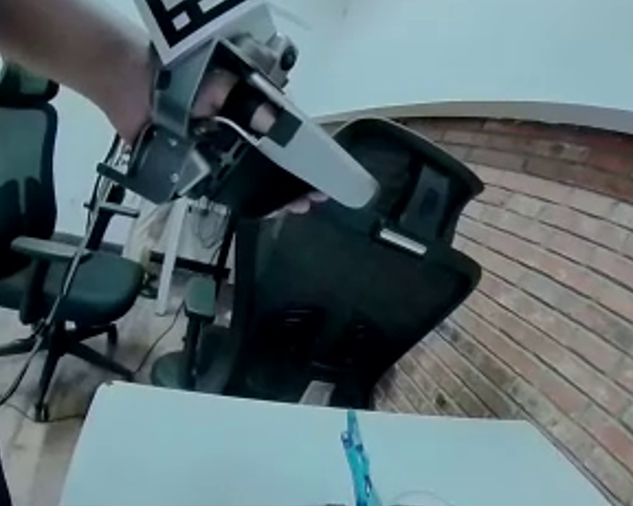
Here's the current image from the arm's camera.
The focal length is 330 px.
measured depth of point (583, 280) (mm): 617
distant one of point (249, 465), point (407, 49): point (407, 49)
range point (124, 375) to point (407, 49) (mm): 1916
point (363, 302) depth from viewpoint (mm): 691
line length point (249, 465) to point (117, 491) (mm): 131
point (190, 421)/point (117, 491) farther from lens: point (190, 421)
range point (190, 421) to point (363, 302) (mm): 441
